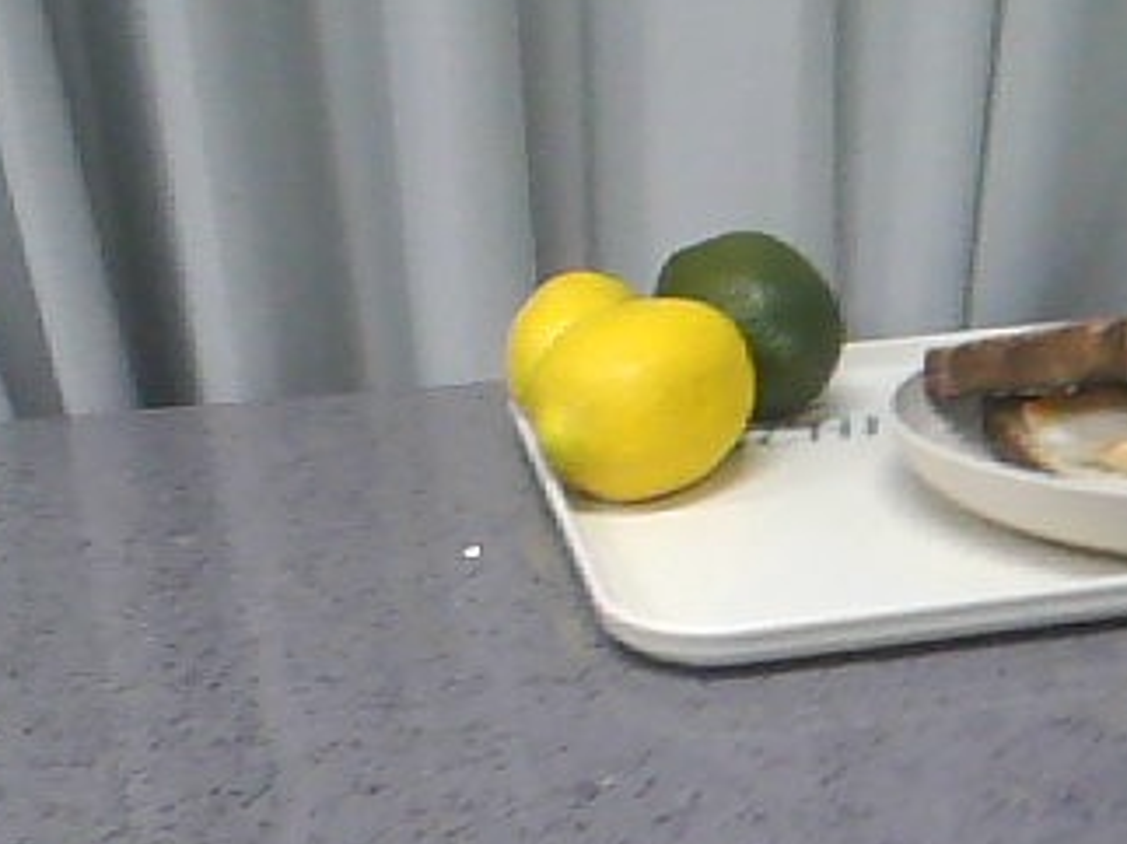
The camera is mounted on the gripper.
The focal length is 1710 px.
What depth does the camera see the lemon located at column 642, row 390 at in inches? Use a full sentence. Seen from the camera, the lemon located at column 642, row 390 lies at a depth of 21.1 in.
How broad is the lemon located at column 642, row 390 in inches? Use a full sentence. Width-wise, the lemon located at column 642, row 390 comes in at 3.0 in.
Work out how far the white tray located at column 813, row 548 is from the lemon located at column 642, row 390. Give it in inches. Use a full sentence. The real-world distance between the white tray located at column 813, row 548 and the lemon located at column 642, row 390 is approximately 2.9 in.
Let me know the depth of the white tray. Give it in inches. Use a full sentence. In camera coordinates, the white tray has a depth of 20.5 in.
